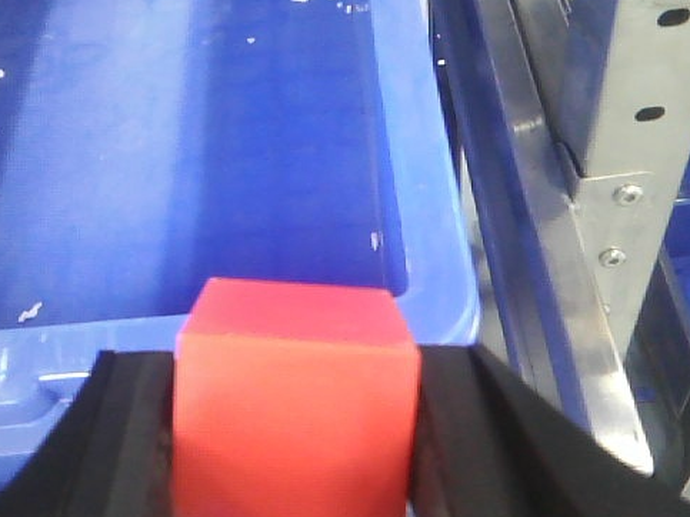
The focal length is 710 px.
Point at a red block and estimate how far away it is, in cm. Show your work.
Location: (293, 436)
Edges: (172, 417), (413, 430)
Size in the image = √((413 - 172)² + (430 - 417)²) = 241 px
Actual size ≈ 3.2 cm
Distance from the camera = focal length · actual size / size in the image = 710 · 3.2 / 241 = 9.4 cm
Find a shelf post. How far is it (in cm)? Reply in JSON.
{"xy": [649, 56], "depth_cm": 29.5}
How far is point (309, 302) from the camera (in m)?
0.116
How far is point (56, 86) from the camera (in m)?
0.502
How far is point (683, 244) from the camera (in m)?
0.799
